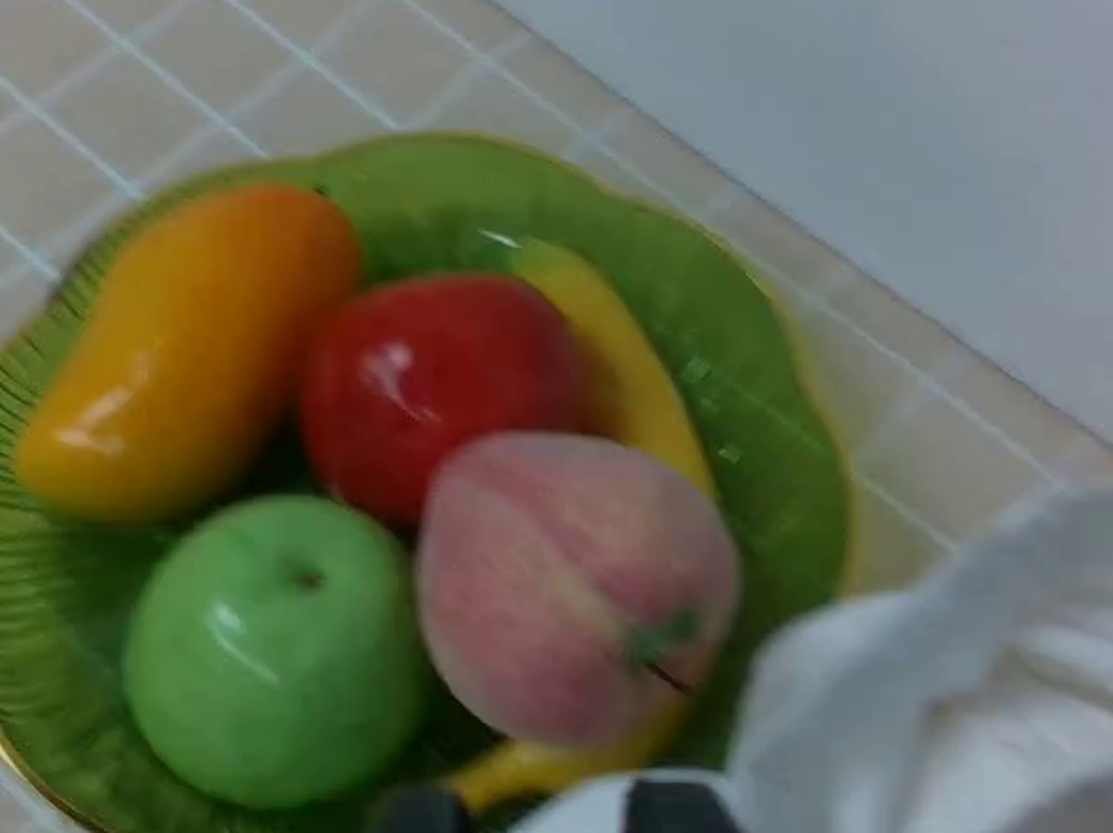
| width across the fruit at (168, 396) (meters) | 0.063 |
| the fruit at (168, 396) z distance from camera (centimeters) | 46.8 |
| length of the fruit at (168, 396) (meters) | 0.110 |
